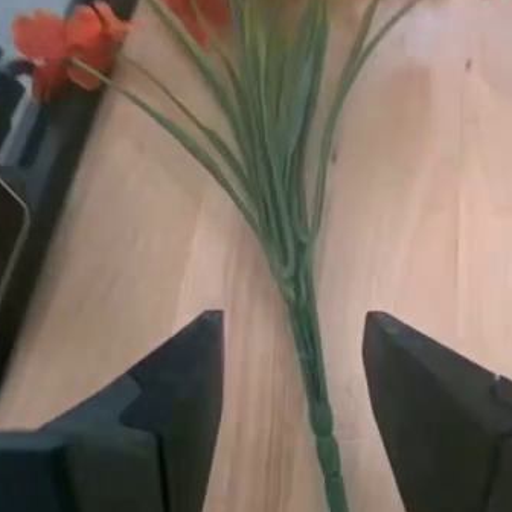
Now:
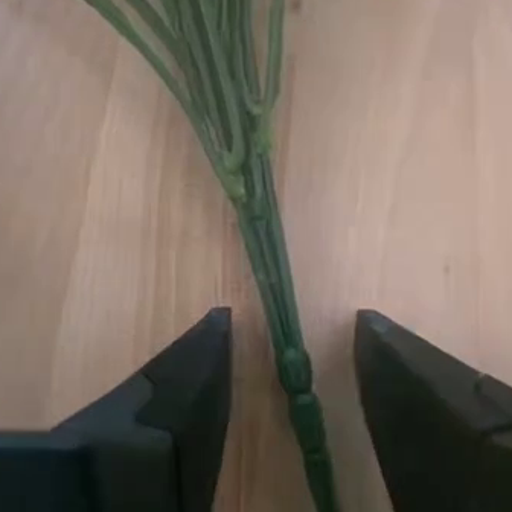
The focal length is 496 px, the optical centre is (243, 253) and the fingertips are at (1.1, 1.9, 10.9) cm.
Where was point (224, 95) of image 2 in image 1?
[282, 228]
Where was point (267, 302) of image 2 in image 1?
[307, 375]
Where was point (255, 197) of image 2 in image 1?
[301, 299]
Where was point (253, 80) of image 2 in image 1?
[304, 217]
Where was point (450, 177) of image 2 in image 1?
[438, 288]
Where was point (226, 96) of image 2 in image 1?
[283, 229]
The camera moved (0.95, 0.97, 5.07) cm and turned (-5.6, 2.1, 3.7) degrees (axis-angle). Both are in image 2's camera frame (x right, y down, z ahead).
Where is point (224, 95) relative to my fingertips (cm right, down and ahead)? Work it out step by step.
In image 1: (282, 228)
Lens distortion: small
With the camera's turn undone = (282, 228) rotated by (5.6, -2.1, -3.7) degrees = (261, 177)
Parallax in y = 177 - 95 = 82 px
Pixels from centre = 177 - 253 = -76 px
Depth = (focal length * move down - pixels from centre * move ahead) / parallax = (496 * 0.97 - (-76) * 5.07) / 82 = (481.12 - (-385.32)) / 82 = 866.44 / 82 = 10.6 cm
Right of the camera = (x - centre x) * depth / focal length = (224 - 243) * 10.6 / 496 = -0.4 cm
Down from the camera = (y - centre y) * depth / focal length = (95 - 253) * 10.6 / 496 = -3.4 cm
Offset = (right, down, depth) - fingertips = (-0.4, -3.4, 10.6) - (1.1, 1.9, 10.9) = (-1.5, -5.3, -0.3) cm
Between the fingers? no
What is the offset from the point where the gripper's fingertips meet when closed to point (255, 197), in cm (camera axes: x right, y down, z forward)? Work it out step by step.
In image 1: (301, 299)
Lens distortion: small
With the camera's turn undone = (301, 299) rotated by (5.6, -2.1, -3.7) degrees = (284, 247)
Parallax in y = 247 - 197 = 50 px
Pixels from centre = 247 - 253 = -6 px
Depth = (focal length * move down - pixels from centre * move ahead) / parallax = (496 * 0.97 - (-6) * 5.07) / 50 = (481.12 - (-30.42)) / 50 = 511.54 / 50 = 10.2 cm
Right of the camera = (x - centre x) * depth / focal length = (255 - 243) * 10.2 / 496 = 0.2 cm
Down from the camera = (y - centre y) * depth / focal length = (197 - 253) * 10.2 / 496 = -1.2 cm
Offset = (right, down, depth) - fingertips = (0.2, -1.2, 10.2) - (1.1, 1.9, 10.9) = (-0.9, -3.1, -0.7) cm
Between the fingers? no
